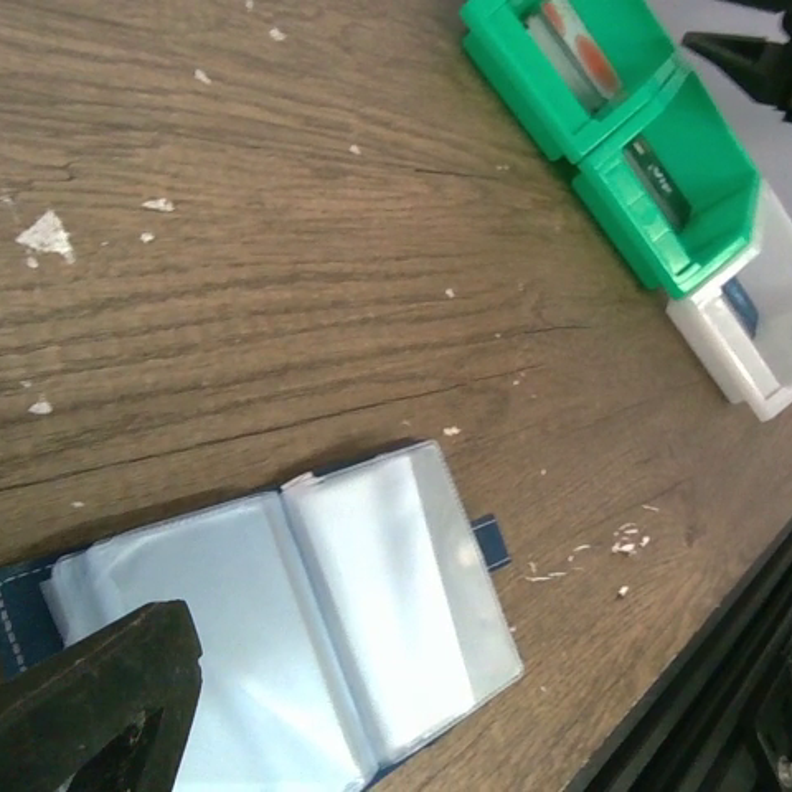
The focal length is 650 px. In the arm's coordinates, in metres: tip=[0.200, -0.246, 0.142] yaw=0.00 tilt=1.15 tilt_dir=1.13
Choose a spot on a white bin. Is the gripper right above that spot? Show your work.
White bin: pixel (766, 370)
Going straight down, the gripper lands at: (170, 708)
Error right in the picture ≈ 0.362 m
Error up in the picture ≈ 0.250 m
Picture right, in the arm's axes = (cos(yaw), sin(yaw)) = (cos(0.00), sin(0.00)) = (1.000, 0.000)
Picture up, in the arm's axes = (-sin(yaw), cos(yaw)) = (0.000, 1.000)
Move = error right × picture right + error up × picture up = 0.362 × (1.000, 0.000) + 0.250 × (0.000, 1.000) = (0.362, 0.250) m
New position = tip + move = (0.200, -0.246) + (0.362, 0.250) = (0.562, 0.004) m
Distance to move = √(0.362² + 0.250²) = 0.440 m
Lined up (within 0.02 m)? 0.440 ≥ 0.02, so no
